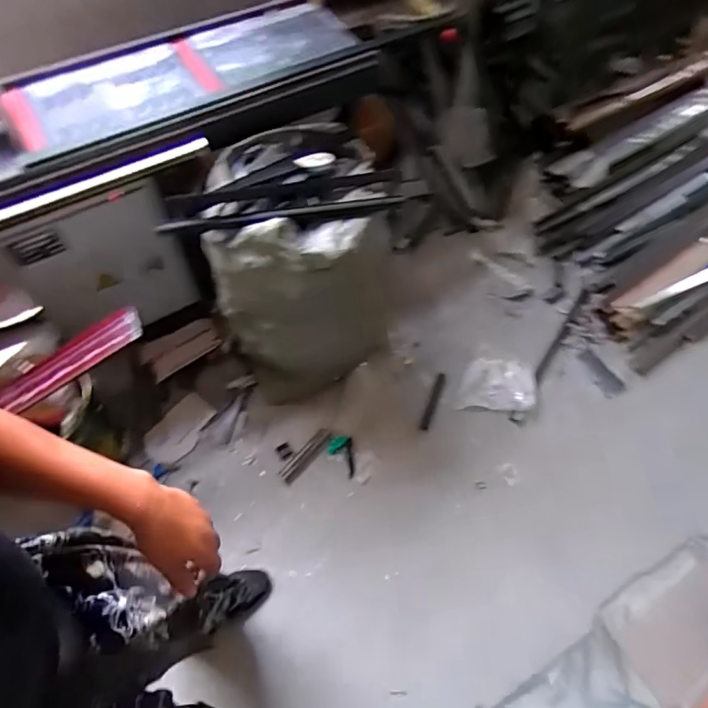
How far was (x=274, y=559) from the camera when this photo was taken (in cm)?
136.1

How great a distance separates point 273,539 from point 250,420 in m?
0.368

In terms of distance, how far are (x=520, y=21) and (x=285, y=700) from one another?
2.799m

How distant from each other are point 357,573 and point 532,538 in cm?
50.4

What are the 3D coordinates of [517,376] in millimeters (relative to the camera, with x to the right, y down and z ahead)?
(542, 73, 1636)

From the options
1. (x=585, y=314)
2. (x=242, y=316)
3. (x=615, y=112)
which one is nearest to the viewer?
(x=242, y=316)

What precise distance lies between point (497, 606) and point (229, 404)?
977mm

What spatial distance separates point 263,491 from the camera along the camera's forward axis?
144.2 centimetres

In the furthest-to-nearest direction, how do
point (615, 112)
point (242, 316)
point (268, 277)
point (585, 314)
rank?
point (615, 112)
point (585, 314)
point (242, 316)
point (268, 277)

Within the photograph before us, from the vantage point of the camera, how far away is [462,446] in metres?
1.521

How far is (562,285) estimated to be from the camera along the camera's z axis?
1.841 metres

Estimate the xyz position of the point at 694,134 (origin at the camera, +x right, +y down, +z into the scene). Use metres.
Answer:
(1.572, -1.012, 2.281)

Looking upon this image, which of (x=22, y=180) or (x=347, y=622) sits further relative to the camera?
(x=347, y=622)

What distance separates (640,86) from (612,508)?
200.2cm

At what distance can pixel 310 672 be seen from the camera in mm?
1229

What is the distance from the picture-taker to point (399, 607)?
1326 millimetres

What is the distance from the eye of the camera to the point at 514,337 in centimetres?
171.9

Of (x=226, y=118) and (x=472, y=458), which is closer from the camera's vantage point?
(x=226, y=118)

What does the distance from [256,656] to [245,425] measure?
2.052ft

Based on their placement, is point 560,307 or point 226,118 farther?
point 560,307

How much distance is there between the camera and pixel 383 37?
1.457 meters

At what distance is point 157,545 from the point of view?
49.3cm

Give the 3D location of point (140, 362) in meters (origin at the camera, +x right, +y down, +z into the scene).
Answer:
(-0.692, 0.028, 1.596)
